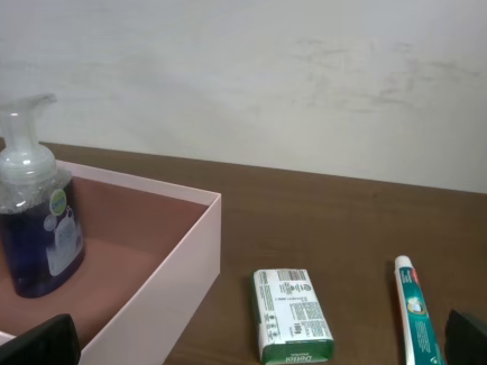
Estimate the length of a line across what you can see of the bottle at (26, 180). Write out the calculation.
Actual size ≈ 16.8 cm
Endpoints: (11, 103), (49, 291)
Size in pixels = √((49 − 11)² + (291 − 103)²) = 192 px
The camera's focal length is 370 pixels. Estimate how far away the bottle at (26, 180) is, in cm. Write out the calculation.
Depth = focal length × actual size ÷ size in pixels = 370 × 16.8 ÷ 192 = 32.4 cm
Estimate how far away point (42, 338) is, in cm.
8.0
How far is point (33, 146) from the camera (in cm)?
29.8
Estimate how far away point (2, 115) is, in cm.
27.5
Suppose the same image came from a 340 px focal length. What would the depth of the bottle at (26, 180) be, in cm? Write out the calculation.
Depth = focal length × actual size ÷ size in pixels = 340 × 16.8 ÷ 192 = 29.8 cm
